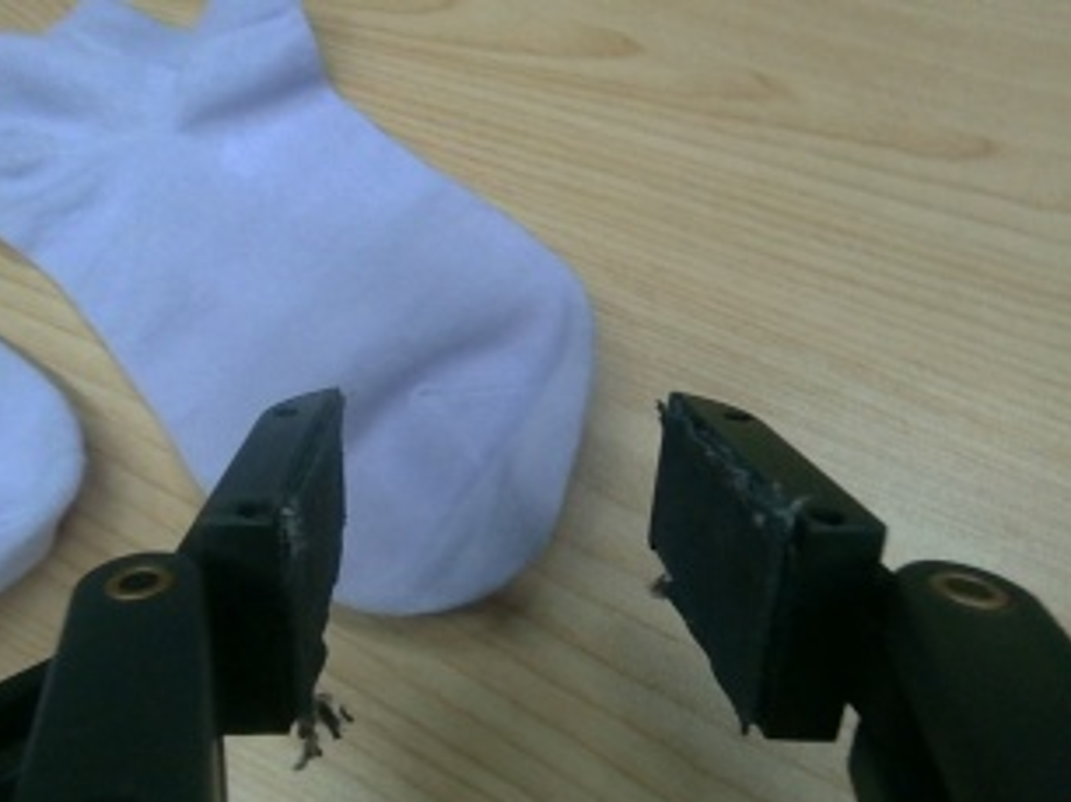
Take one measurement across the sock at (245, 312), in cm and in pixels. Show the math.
Real size ≈ 8.3 cm
Edges: (155, 405), (405, 150)
Apparent size = √((405 − 155)² + (405 − 150)²) = 357 px
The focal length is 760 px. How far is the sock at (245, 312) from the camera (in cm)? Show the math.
Depth = focal length × real size ÷ apparent size = 760 × 8.3 ÷ 357 = 17.7 cm
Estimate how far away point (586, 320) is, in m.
0.158
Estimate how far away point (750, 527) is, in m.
0.076
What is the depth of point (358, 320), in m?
0.164
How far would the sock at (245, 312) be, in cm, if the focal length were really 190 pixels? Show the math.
Depth = focal length × real size ÷ apparent size = 190 × 8.3 ÷ 357 = 4.4 cm
